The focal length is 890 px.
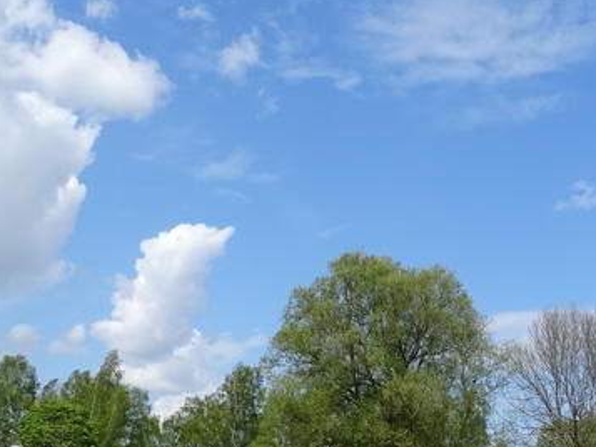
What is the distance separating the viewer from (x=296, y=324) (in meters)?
43.0

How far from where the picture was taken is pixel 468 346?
41.9m

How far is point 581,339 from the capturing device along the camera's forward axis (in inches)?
1837

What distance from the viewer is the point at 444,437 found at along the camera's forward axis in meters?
39.0

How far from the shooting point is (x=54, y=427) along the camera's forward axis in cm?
7622

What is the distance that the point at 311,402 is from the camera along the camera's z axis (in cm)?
3978

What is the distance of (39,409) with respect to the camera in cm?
7749

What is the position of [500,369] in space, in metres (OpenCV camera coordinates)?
(9.99, 7.23, 42.72)

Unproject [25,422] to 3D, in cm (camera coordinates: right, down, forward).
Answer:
(-2335, 1740, 7764)

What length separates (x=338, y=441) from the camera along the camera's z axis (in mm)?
40027

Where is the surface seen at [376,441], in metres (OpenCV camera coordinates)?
(3.49, 9.72, 38.61)

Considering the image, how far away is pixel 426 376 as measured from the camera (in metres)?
39.7
